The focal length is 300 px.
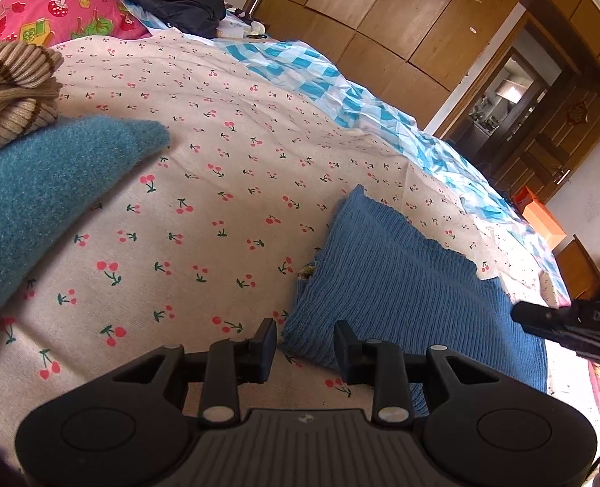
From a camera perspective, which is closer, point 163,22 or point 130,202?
point 130,202

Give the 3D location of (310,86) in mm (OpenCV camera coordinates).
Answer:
(24, -378, 646)

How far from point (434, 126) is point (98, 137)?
266.0 centimetres

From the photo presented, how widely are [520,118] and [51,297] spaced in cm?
434.9

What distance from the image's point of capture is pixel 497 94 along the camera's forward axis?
13.085 feet

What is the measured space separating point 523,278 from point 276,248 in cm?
52.0

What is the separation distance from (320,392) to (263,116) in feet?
1.183

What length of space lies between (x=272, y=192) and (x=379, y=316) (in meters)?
0.151

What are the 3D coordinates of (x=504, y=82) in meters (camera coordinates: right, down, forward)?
(3.427, -2.785, 3.615)

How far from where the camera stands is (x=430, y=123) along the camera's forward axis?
2.113 m

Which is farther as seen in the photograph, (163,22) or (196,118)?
(163,22)

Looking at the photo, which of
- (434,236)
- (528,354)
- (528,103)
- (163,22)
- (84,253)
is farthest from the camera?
(528,103)

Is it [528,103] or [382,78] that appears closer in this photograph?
[382,78]

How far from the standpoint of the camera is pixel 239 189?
0.871 feet

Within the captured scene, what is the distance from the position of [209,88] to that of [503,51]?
296.5cm

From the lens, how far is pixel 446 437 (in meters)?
0.047

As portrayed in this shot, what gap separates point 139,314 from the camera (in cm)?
14.6

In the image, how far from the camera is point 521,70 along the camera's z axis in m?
2.806

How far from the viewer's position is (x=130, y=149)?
0.177m

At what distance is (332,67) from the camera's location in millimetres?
902

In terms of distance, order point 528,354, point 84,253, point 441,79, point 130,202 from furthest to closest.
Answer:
point 441,79, point 528,354, point 130,202, point 84,253

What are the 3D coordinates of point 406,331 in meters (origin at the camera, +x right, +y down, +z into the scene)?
(0.081, 0.066, 0.210)

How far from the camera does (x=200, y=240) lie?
0.675ft
